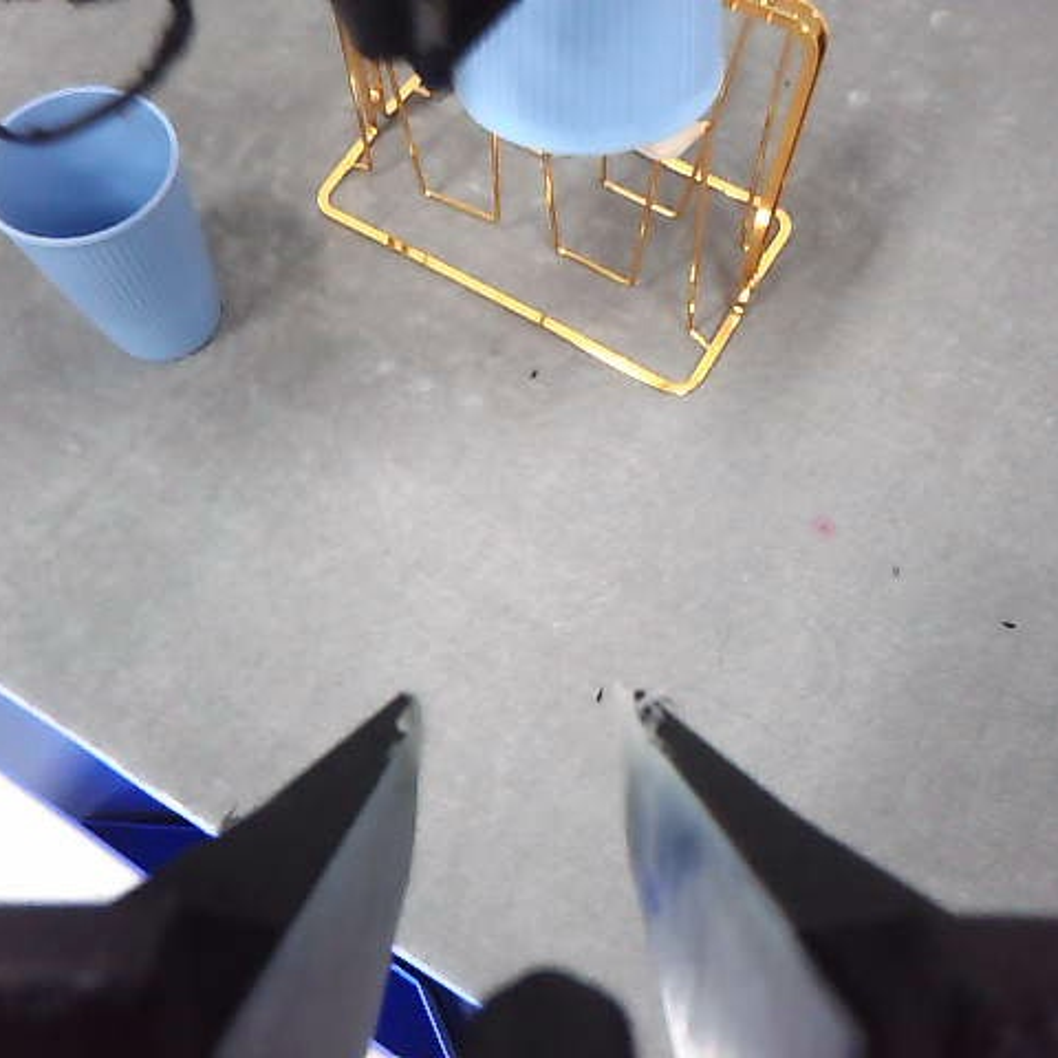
Prompt: Tell me how wide the standing cup at (x=100, y=208) is. A rough figure will do.
Response: 3 inches

Prompt: What's the distance from my viewpoint to the rack? A rough figure will do.
Response: The camera is 19 inches from the rack.

Prompt: Please, the length of the standing cup at (x=100, y=208)? A rough figure will do.
Response: My estimate is 4 inches.

